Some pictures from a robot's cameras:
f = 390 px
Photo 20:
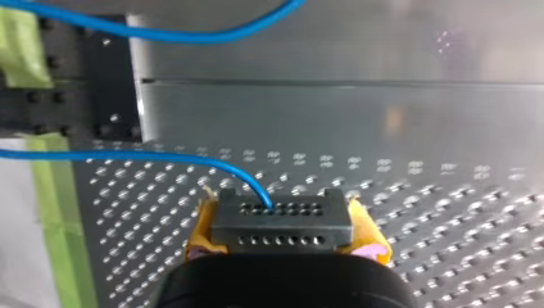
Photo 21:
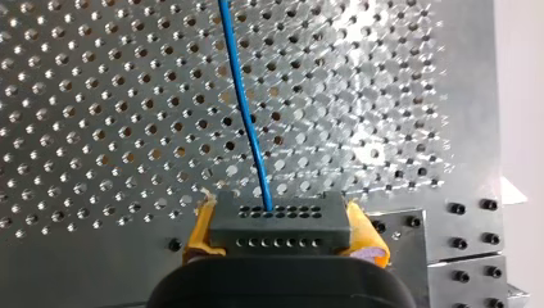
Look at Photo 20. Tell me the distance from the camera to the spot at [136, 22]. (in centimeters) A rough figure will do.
29 cm
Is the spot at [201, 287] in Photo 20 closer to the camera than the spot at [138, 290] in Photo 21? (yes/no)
Yes
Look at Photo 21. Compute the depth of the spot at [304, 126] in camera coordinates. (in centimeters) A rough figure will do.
32 cm
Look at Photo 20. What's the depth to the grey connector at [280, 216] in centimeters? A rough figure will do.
12 cm
